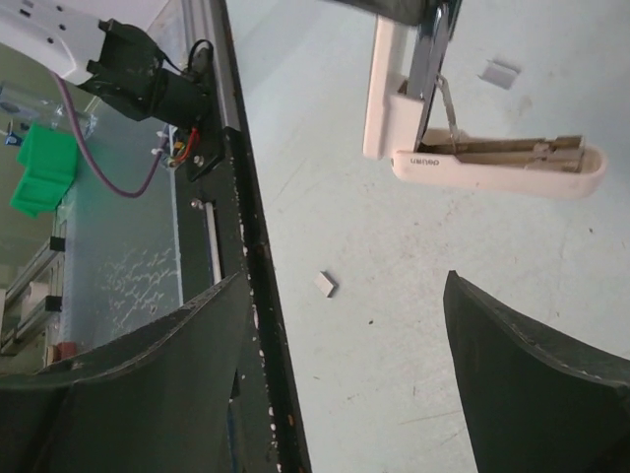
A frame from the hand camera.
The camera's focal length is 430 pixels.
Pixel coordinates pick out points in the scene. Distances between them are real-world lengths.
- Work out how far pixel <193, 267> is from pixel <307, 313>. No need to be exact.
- About 197 millimetres.
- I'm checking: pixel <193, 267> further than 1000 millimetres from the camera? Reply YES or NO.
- NO.
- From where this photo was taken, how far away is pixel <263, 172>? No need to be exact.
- About 473 millimetres.
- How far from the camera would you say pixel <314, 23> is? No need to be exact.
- About 465 millimetres.
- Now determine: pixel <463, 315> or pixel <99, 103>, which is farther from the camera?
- Pixel <99, 103>.
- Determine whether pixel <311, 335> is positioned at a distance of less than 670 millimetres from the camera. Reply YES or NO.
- YES.
